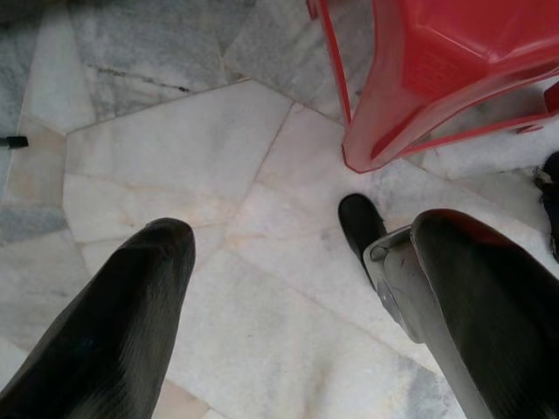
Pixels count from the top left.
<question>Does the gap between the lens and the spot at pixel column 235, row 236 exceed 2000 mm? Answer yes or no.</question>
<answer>No.</answer>
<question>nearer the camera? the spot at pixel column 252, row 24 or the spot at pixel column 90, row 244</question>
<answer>The spot at pixel column 252, row 24 is closest.</answer>
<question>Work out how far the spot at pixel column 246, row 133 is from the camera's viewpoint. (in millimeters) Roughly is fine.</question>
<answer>Its depth is about 661 mm.</answer>
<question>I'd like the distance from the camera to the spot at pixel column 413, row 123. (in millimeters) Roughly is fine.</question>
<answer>The camera is 277 mm from the spot at pixel column 413, row 123.</answer>
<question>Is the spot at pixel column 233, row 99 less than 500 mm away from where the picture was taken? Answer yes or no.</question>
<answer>No.</answer>
